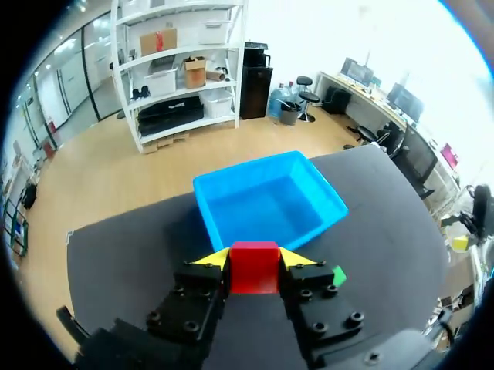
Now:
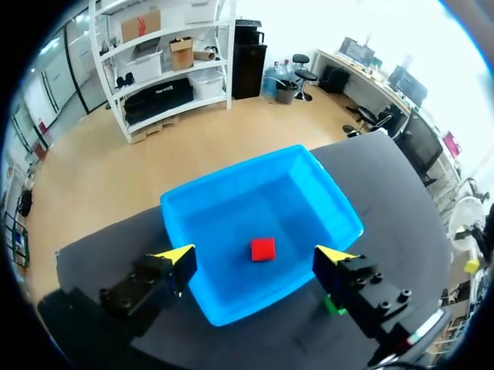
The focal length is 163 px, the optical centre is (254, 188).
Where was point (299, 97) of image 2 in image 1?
[303, 118]
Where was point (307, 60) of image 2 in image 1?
[310, 82]
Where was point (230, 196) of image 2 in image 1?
[243, 187]
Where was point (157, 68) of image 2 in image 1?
[171, 84]
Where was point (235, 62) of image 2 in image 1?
[243, 84]
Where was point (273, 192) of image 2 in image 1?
[277, 187]
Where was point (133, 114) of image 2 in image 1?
[146, 126]
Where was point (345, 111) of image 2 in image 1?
[346, 131]
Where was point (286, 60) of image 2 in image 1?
[291, 82]
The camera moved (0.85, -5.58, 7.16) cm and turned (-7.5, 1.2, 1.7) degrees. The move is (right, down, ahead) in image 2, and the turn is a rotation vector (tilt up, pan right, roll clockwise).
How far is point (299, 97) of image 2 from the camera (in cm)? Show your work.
Match in image 1: (303, 118)
Lens distortion: too large to triangulate
Estimated depth ~ 187.4 cm
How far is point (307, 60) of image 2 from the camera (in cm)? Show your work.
Match in image 1: (310, 82)
Lens distortion: too large to triangulate
Estimated depth ~ 154.5 cm
